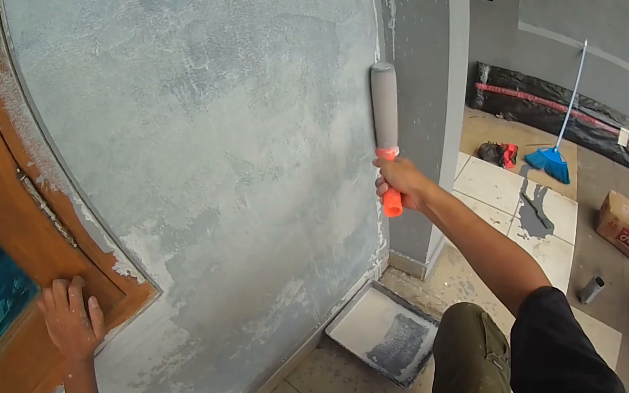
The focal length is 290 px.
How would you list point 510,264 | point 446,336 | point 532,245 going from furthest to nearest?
point 532,245
point 446,336
point 510,264

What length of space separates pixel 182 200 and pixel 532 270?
536 mm

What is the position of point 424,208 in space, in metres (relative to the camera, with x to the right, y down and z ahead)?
(0.179, 0.019, 0.454)

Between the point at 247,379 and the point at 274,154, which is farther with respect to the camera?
the point at 247,379

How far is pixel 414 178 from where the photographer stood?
458mm

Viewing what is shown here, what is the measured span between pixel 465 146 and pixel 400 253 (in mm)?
1113

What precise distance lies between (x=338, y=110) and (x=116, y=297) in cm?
54.2

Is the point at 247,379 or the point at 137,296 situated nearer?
the point at 137,296

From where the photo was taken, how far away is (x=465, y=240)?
403 millimetres

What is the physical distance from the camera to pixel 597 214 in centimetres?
116.0

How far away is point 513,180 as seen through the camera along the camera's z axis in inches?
56.47

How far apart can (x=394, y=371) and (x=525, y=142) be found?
1.719m

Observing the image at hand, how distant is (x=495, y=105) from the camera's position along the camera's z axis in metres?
1.951

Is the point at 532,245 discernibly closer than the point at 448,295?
No

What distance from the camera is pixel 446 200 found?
0.421 metres

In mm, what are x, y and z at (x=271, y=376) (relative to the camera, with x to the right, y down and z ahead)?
(-146, 576, 806)

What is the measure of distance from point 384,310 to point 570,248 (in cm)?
103.9

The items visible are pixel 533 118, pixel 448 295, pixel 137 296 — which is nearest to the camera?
pixel 137 296

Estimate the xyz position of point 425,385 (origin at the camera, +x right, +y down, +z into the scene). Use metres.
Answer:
(0.360, 0.624, 0.765)

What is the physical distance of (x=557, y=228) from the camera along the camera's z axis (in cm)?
112.3

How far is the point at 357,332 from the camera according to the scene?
3.054ft

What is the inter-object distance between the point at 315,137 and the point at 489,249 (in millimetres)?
382

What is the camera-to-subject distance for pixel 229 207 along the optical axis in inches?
19.02
